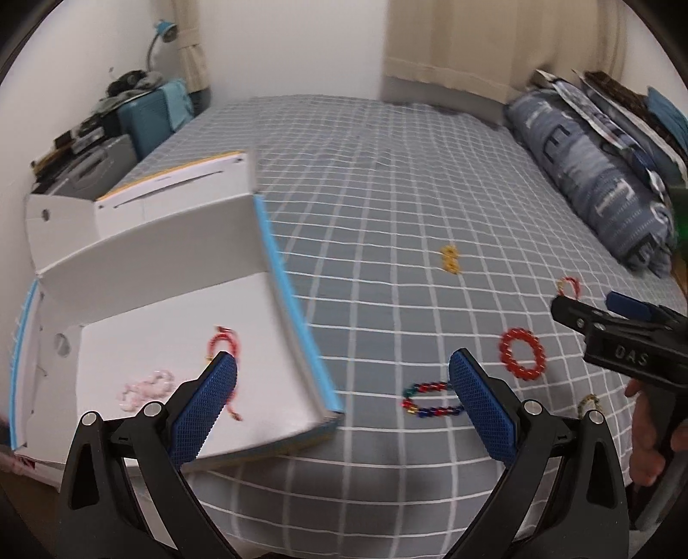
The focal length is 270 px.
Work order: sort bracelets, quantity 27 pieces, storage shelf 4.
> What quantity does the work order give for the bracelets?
27 pieces
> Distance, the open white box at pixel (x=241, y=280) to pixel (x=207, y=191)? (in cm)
22.6
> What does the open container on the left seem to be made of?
Cardboard
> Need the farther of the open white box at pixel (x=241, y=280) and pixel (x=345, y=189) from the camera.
pixel (x=345, y=189)
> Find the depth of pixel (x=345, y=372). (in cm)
26.0
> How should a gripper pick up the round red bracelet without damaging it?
Grip it gently by its edge and lift slowly so the string isn't pulled tight.
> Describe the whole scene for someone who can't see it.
A bed with a grey checked cover fills the room, with several bracelets and small trinkets spread on it. An open container on the left already holds a couple of them. Rolled bedding lies on the right, and a hand holding a gripper device is visible at the right edge.
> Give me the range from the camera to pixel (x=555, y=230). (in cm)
47.2
